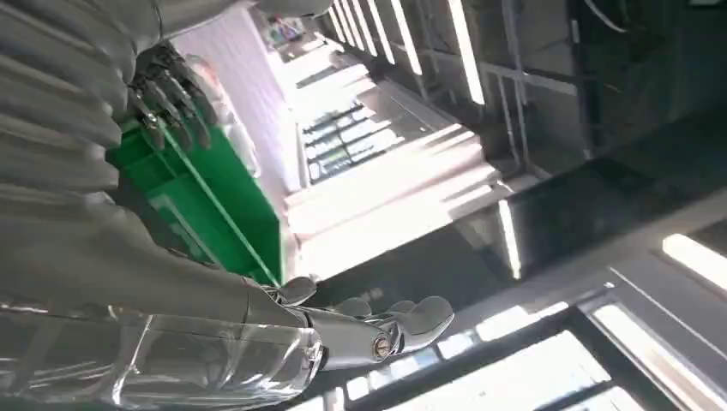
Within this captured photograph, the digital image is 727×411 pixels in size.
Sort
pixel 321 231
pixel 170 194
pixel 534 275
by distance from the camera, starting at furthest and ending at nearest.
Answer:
pixel 321 231
pixel 170 194
pixel 534 275

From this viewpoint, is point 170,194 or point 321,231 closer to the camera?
point 170,194

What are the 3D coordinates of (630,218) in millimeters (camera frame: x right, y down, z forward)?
(285, 11, 393)

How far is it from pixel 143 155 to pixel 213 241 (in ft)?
0.580

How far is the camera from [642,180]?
16.68 inches

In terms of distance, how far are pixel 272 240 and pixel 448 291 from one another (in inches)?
20.85

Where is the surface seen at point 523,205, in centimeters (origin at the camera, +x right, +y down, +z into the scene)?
(20.3, -0.3, 47.2)

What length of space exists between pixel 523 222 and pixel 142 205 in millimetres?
536

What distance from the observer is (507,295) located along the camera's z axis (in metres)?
0.396

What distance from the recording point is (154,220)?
1.859 ft

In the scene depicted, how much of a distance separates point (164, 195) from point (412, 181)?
11.820 ft

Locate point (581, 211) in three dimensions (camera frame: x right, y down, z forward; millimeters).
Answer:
(252, 3, 427)

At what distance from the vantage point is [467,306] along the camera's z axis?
39.5 centimetres

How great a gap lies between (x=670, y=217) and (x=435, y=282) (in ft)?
0.828

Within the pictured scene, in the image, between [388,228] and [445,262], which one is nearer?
[445,262]

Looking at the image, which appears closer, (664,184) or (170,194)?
(664,184)

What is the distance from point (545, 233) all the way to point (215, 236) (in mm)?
502

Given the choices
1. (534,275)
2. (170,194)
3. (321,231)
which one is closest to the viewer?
(534,275)

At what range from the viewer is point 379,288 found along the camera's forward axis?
1.512ft

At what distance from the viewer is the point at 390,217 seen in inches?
160.61

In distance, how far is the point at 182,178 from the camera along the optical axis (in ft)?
1.844

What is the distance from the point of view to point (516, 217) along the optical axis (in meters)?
0.463

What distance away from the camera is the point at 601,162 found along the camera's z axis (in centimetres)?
47.3
